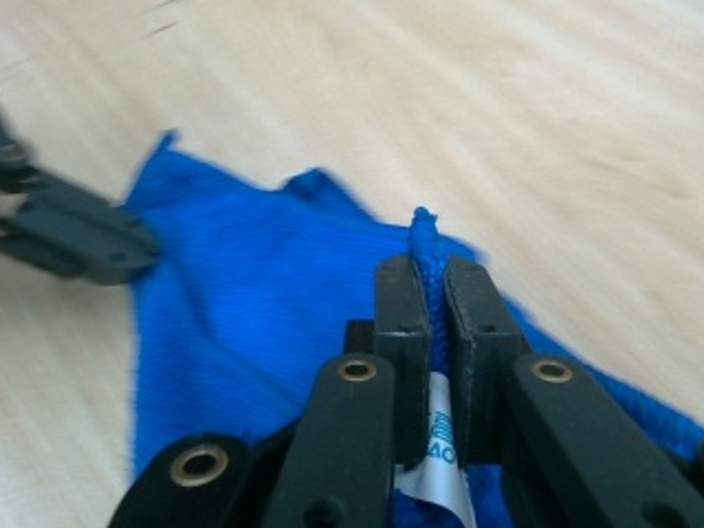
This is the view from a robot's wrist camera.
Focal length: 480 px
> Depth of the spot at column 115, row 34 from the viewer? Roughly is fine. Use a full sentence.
The spot at column 115, row 34 sits 266 millimeters from the camera.
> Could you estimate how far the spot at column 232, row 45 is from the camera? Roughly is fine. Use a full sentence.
From the viewpoint of this photo, the spot at column 232, row 45 is 256 millimeters away.
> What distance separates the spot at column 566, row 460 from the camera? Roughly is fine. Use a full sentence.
The camera is separated from the spot at column 566, row 460 by 51 millimeters.
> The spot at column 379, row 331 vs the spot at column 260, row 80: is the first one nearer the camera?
yes
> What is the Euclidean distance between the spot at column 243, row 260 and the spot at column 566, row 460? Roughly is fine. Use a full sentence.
The spot at column 243, row 260 and the spot at column 566, row 460 are 150 millimeters apart.
